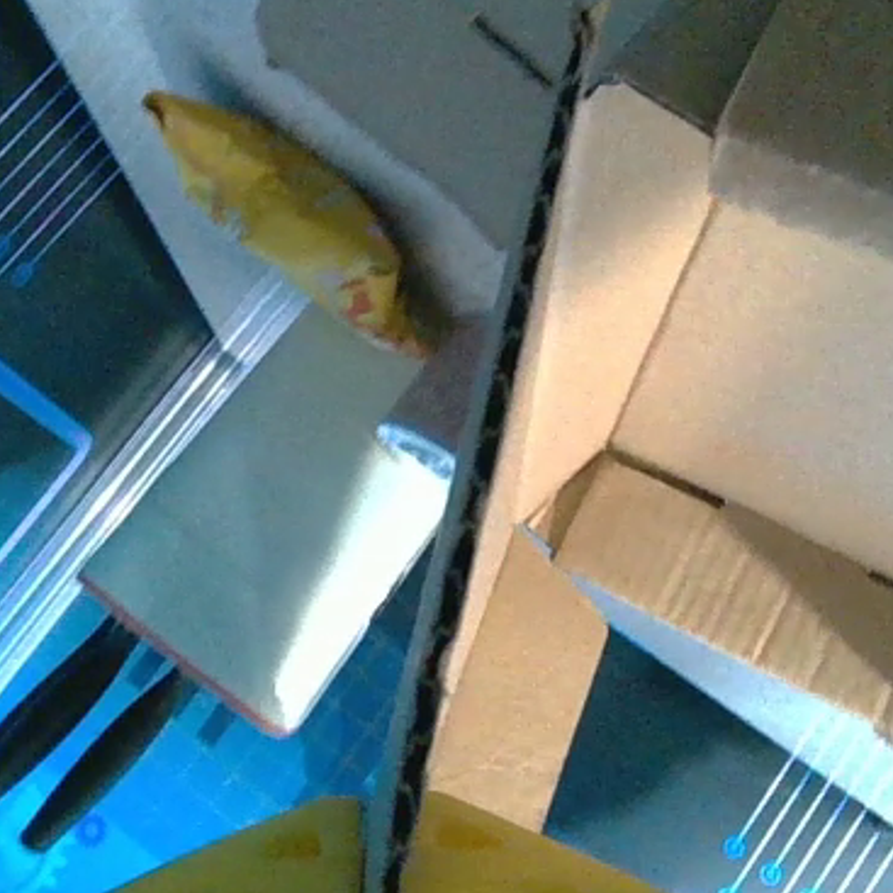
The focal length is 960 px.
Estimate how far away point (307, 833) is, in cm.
8.1
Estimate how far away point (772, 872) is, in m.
0.819
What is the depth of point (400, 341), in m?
0.435
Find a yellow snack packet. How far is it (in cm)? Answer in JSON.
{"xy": [285, 212], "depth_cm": 36.6}
